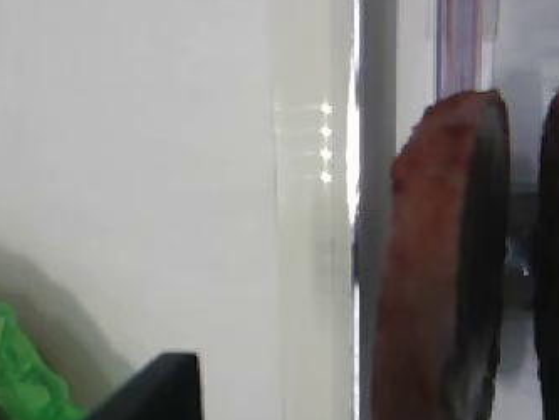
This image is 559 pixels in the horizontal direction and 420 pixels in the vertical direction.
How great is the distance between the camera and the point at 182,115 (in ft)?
0.78

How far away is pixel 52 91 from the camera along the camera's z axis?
24.2 centimetres

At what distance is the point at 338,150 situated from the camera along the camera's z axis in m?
0.23

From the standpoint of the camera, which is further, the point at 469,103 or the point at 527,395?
the point at 527,395

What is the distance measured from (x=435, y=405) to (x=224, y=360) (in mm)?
115

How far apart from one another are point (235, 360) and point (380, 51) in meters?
0.10

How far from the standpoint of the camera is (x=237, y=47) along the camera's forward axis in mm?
231

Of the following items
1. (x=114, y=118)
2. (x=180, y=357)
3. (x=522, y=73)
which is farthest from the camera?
(x=114, y=118)

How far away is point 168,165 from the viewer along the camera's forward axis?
23.9cm

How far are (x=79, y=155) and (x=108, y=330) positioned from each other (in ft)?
0.17

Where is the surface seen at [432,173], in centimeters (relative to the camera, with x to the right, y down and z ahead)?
(2.6, -0.6, 14.1)

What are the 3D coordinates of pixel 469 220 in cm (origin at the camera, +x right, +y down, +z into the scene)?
(3.3, 0.2, 14.0)

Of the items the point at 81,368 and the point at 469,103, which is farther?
the point at 81,368

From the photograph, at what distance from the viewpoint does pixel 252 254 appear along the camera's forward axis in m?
0.24

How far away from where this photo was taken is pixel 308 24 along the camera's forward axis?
22.6 centimetres

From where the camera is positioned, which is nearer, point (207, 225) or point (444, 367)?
point (444, 367)

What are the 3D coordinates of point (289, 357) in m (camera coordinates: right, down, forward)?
(0.003, 0.043, 0.238)

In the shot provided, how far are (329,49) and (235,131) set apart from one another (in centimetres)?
3.5

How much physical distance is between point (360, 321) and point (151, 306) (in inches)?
2.42

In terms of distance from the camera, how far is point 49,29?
241mm

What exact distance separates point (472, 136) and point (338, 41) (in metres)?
0.09

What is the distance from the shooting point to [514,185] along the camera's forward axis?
0.724 feet

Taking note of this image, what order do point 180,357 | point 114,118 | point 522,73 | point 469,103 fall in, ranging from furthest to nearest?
point 114,118, point 522,73, point 469,103, point 180,357
